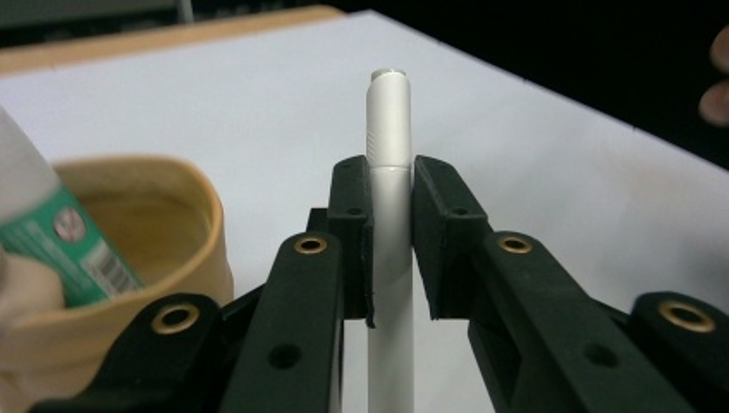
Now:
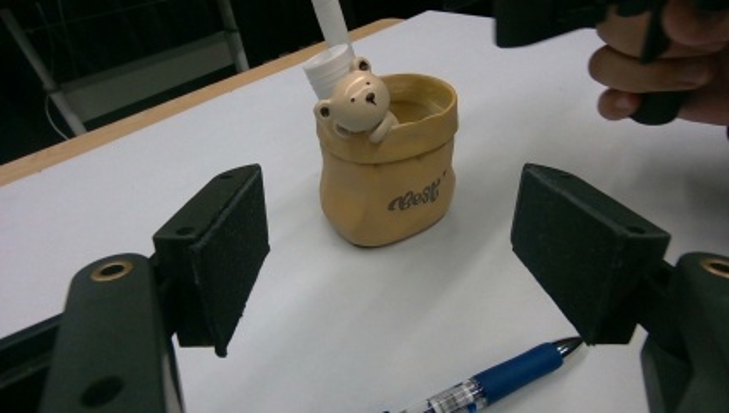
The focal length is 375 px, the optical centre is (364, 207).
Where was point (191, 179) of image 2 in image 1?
out of view
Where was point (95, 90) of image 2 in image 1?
out of view
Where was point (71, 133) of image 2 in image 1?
out of view
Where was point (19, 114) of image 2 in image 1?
out of view
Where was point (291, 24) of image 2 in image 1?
out of view
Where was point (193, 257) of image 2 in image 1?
on the gripper
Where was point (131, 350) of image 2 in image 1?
on the gripper
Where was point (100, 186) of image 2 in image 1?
out of view
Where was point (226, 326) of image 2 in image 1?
on the gripper
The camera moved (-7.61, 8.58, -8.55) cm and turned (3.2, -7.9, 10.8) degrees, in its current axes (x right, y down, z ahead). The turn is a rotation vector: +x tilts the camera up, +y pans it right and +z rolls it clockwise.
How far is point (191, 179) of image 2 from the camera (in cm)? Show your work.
Match in image 1: out of view, so can't triangulate
Estimated depth ≈ 30.5 cm
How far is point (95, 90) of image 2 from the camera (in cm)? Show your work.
Match in image 1: out of view, so can't triangulate
Estimated depth ≈ 146.0 cm
